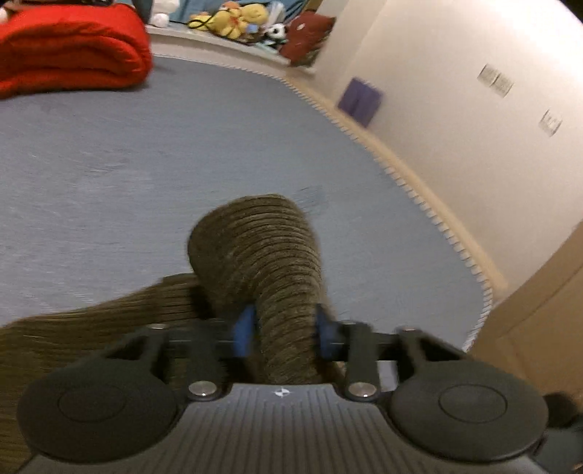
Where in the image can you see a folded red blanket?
[69,47]

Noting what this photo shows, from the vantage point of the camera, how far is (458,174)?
3.472 feet

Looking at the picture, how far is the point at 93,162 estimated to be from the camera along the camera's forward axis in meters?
0.375

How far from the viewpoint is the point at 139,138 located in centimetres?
47.3

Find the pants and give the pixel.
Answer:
(254, 251)

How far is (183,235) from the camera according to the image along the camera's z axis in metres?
0.362

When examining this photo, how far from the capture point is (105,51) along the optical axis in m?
0.456

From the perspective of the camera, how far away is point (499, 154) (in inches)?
34.56

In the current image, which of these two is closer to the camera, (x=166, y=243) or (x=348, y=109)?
(x=166, y=243)

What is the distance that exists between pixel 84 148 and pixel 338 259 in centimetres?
52.1

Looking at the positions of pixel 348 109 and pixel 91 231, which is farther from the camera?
pixel 348 109

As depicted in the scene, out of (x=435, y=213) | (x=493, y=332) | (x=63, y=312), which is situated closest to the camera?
(x=63, y=312)

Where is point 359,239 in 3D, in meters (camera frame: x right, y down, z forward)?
(0.155, -0.010, 0.550)

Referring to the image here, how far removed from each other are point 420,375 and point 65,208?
42.7 centimetres

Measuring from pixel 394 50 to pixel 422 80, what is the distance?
0.275m

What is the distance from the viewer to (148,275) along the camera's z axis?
0.295m

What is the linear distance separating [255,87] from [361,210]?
80.5 cm

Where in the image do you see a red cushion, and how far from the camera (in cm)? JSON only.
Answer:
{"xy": [306, 37], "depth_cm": 118.8}

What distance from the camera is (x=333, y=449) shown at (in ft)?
0.137

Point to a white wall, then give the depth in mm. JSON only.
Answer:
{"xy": [455, 91], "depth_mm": 978}

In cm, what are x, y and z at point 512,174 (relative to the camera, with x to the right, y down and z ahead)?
(99.5, -30.2, 84.7)

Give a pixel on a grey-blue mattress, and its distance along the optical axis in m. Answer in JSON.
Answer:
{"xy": [145, 153], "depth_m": 0.448}
